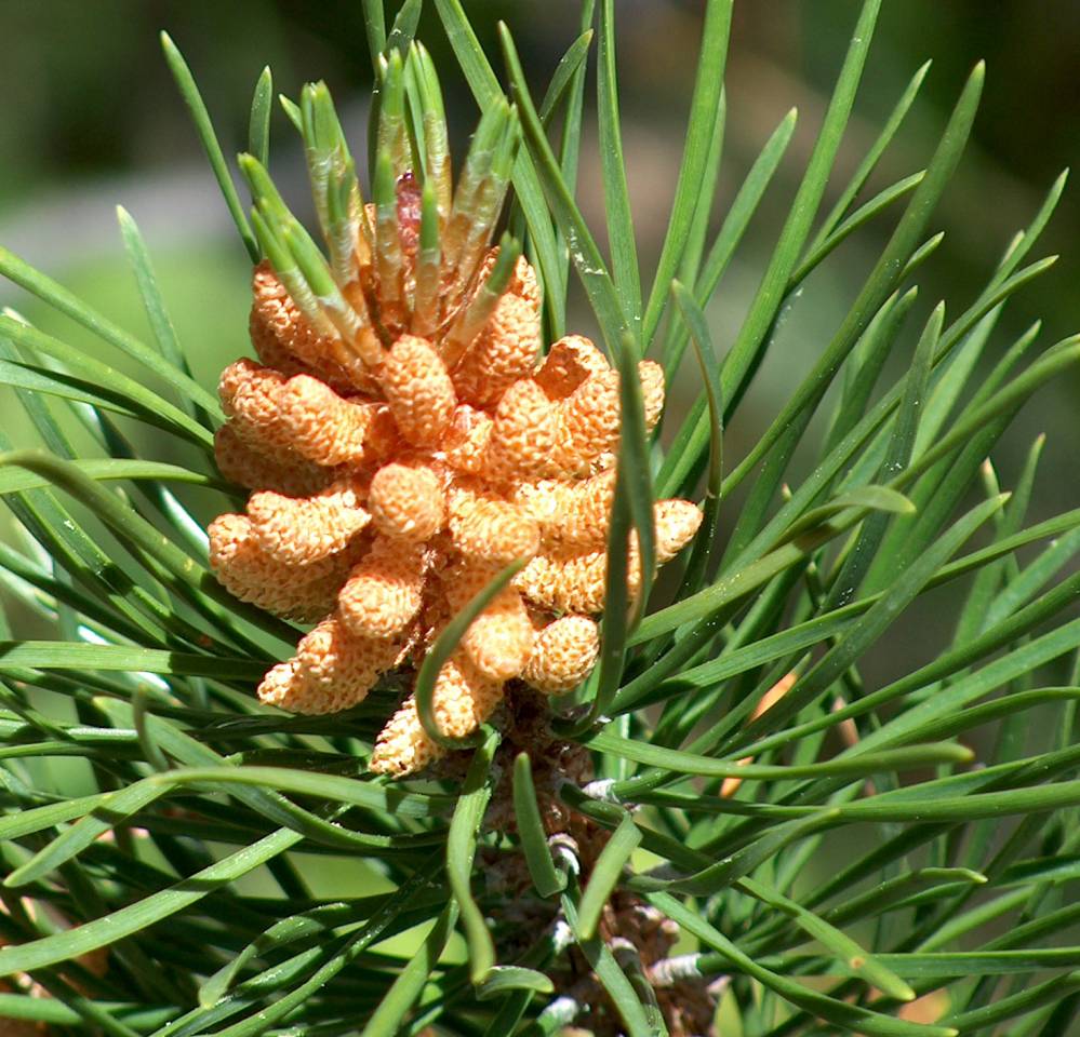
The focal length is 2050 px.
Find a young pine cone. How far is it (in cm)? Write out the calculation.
Pixel: (421, 460)
Endpoints: (410, 55), (458, 736)
Size in pixels = sqrt((458 - 410)**2 + (736 - 55)**2) = 683 px
Real size ~ 4.8 cm
Distance from the camera = focal length * real size / size in pixels = 2050 * 4.8 / 683 = 14.4 cm
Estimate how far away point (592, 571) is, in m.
0.14
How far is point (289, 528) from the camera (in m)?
0.14
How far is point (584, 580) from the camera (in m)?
0.14
